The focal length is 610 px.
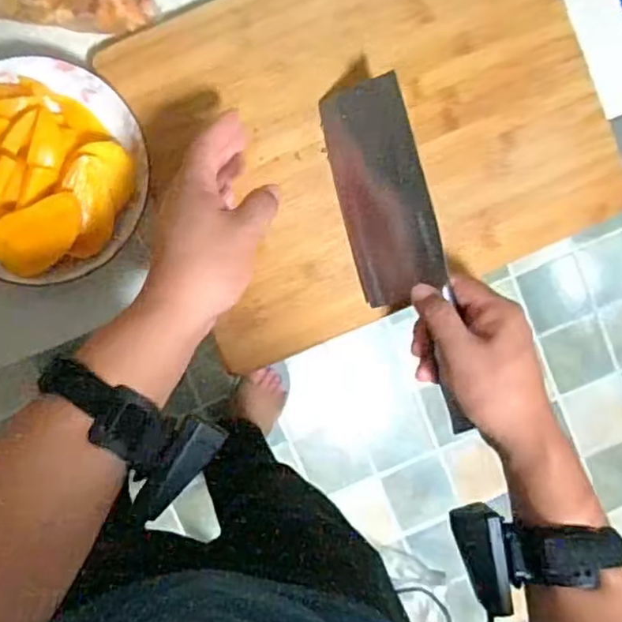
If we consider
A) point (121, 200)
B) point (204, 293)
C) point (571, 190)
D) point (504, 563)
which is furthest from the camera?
point (571, 190)

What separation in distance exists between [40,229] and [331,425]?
1.022 metres

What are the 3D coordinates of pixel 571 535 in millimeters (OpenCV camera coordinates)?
(168, 146, 415)

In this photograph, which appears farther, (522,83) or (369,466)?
(369,466)

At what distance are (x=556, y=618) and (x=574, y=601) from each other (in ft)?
0.058

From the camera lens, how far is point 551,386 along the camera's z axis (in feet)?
4.707

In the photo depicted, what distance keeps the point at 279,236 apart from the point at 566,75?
0.282m

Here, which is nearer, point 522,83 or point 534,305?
point 522,83

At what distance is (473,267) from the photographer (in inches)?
21.30

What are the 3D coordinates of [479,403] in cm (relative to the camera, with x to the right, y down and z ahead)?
(11.7, 6.5, 44.0)

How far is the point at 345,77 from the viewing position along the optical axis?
0.514 meters

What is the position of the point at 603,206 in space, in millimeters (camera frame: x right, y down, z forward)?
(247, -89, 539)

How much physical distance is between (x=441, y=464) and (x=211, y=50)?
3.697ft

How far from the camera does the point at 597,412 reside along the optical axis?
144.4 centimetres

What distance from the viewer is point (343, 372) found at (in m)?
1.400

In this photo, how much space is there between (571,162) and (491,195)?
0.074m

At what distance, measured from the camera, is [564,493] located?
423 millimetres

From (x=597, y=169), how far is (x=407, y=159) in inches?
6.74

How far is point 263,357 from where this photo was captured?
51.5 cm

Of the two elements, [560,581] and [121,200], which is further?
[121,200]

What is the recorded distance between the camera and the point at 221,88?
499 mm

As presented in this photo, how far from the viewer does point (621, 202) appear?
21.39 inches

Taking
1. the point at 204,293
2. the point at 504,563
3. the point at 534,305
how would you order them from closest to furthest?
1. the point at 204,293
2. the point at 504,563
3. the point at 534,305
